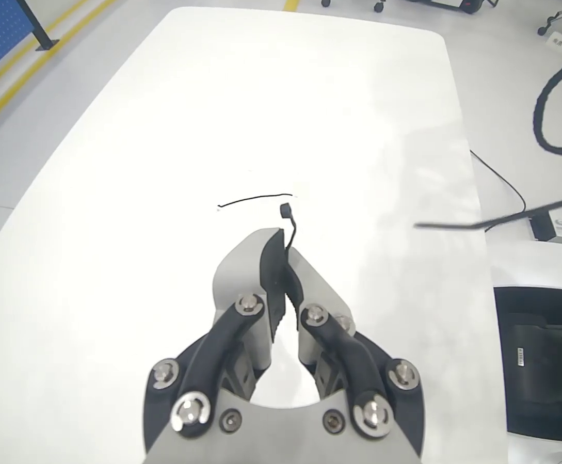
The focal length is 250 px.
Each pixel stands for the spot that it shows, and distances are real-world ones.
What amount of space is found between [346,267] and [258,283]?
7.38 inches

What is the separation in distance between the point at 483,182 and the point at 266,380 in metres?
1.32

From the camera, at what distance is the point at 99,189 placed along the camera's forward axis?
31.9cm

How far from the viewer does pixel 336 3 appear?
1873 mm

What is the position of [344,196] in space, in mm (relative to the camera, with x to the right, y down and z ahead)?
(79, -43, 309)

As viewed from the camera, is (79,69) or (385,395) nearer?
(385,395)

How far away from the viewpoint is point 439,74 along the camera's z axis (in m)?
0.43

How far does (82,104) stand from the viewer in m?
1.36

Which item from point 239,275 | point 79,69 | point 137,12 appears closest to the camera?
point 239,275

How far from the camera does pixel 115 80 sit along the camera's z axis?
428 millimetres

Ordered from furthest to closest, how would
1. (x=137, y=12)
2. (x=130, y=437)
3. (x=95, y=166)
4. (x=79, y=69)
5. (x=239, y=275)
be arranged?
1. (x=137, y=12)
2. (x=79, y=69)
3. (x=95, y=166)
4. (x=130, y=437)
5. (x=239, y=275)

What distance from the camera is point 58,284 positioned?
10.21 inches

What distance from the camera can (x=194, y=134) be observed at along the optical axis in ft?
1.19

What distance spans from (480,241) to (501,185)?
3.706 feet

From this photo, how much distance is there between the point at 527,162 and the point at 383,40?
1.23 meters

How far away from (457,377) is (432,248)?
132 millimetres

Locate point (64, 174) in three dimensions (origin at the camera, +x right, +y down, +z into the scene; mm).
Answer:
(-299, -79, 332)

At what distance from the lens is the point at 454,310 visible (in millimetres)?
243

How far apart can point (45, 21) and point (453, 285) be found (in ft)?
9.11

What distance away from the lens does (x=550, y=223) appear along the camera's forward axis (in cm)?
87.2

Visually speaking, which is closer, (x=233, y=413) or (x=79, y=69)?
(x=233, y=413)

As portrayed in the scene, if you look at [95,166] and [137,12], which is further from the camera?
[137,12]

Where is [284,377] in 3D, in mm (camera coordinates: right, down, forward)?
(3, 135, 220)
